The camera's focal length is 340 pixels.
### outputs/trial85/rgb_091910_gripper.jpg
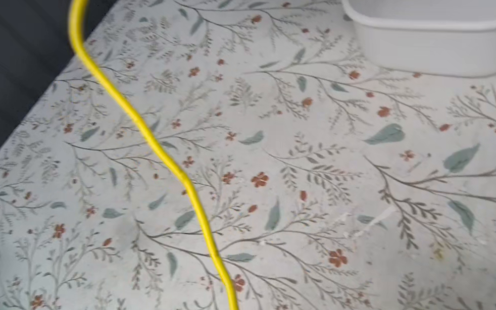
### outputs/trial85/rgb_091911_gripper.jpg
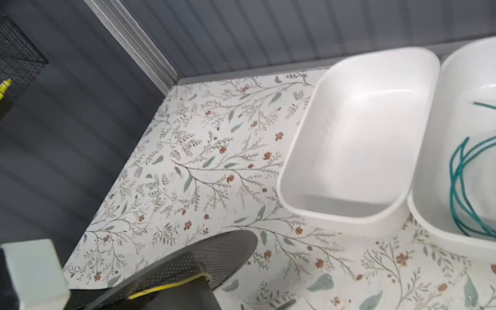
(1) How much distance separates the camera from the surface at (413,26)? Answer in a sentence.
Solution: From the lens, the surface at (413,26) is about 54.9 cm away.
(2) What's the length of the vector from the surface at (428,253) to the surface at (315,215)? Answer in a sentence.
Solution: Measured in 3D, the distance from the surface at (428,253) to the surface at (315,215) is 12.7 cm.
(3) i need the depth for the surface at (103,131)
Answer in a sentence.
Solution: The surface at (103,131) is at a depth of 81.4 cm.
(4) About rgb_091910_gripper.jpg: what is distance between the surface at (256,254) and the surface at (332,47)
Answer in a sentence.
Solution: The direct distance between the surface at (256,254) and the surface at (332,47) works out to 23.0 cm.
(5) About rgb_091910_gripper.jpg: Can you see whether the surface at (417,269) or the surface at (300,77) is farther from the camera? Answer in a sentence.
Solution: From the camera's viewpoint, the farther of the surface at (417,269) and the surface at (300,77) is the surface at (300,77).
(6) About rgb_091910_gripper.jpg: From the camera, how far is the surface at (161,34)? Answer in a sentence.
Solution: From the lens, the surface at (161,34) is about 54.0 cm away.
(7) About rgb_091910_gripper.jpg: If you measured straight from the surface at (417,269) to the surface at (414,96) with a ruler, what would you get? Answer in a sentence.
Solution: A straight line from the surface at (417,269) to the surface at (414,96) would be 15.3 cm long.
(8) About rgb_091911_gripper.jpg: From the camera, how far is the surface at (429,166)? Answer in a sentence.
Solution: The distance between the lens and the surface at (429,166) is 37.7 cm.
